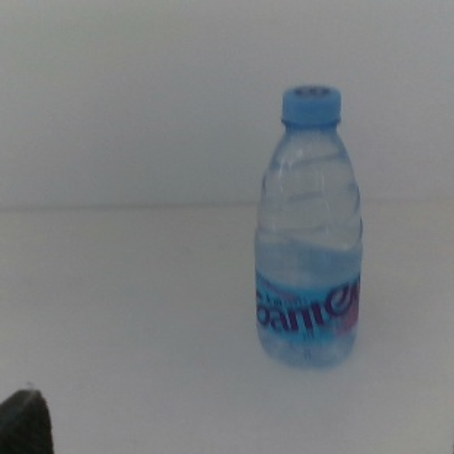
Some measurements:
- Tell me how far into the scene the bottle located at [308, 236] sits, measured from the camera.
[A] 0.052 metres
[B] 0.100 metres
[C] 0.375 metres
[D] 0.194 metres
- C
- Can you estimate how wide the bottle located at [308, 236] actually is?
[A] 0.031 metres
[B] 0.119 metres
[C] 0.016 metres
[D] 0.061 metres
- D
